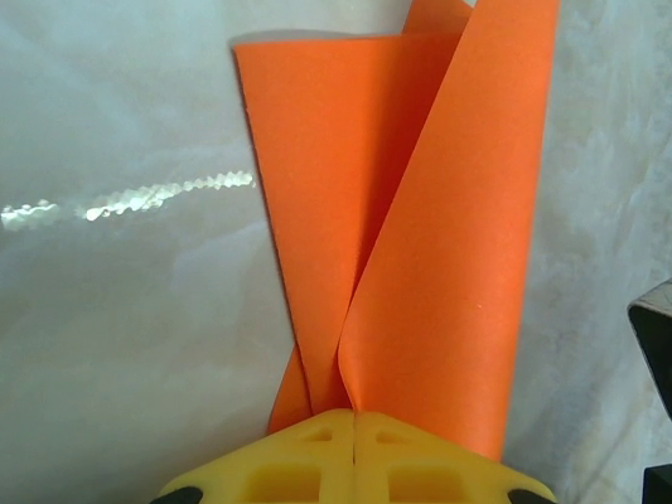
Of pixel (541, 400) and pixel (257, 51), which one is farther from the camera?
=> pixel (541, 400)
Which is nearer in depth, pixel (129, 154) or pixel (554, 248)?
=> pixel (129, 154)
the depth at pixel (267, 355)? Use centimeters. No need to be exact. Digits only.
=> 8
